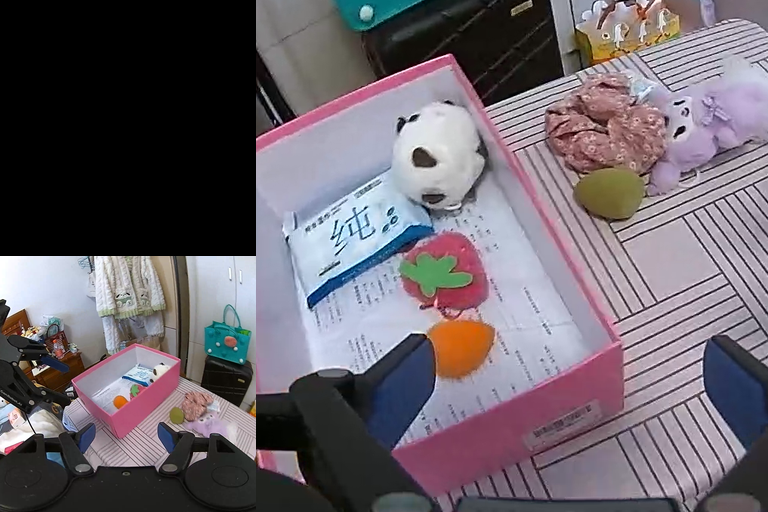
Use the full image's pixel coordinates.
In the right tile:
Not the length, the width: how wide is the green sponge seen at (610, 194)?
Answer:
5.6 cm
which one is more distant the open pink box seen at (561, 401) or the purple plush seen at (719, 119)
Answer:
the purple plush
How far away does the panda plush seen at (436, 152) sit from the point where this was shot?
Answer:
41.1 cm
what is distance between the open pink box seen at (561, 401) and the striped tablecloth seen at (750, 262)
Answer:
20.1 cm
